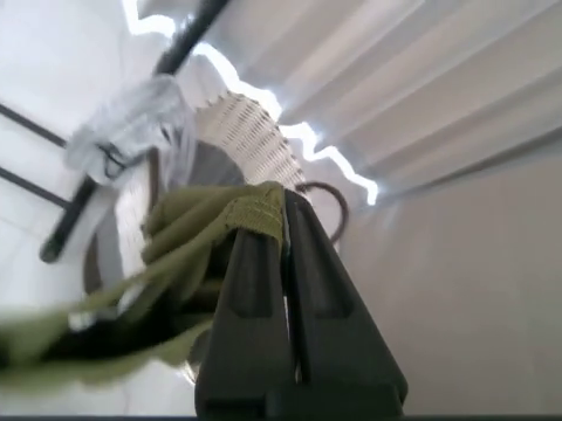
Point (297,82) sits 4 ft from the camera.
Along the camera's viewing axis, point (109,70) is 3 ft out.
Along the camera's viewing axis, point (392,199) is 5 ft out.
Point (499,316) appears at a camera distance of 3 ft.
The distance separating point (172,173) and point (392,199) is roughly 4 ft.
